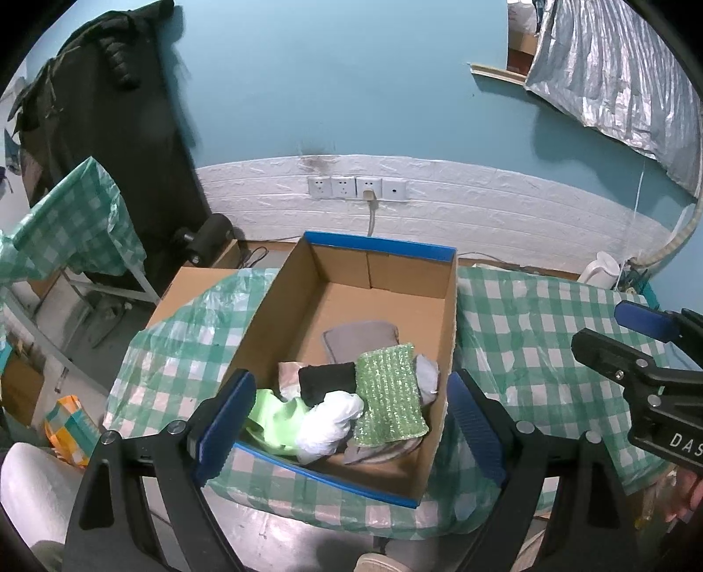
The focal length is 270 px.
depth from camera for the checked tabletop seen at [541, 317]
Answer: 404 millimeters
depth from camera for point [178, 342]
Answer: 423 millimeters
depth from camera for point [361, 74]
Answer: 566 millimeters
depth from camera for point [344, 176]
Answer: 845 millimeters
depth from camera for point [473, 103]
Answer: 554 millimeters
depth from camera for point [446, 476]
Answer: 258 millimeters
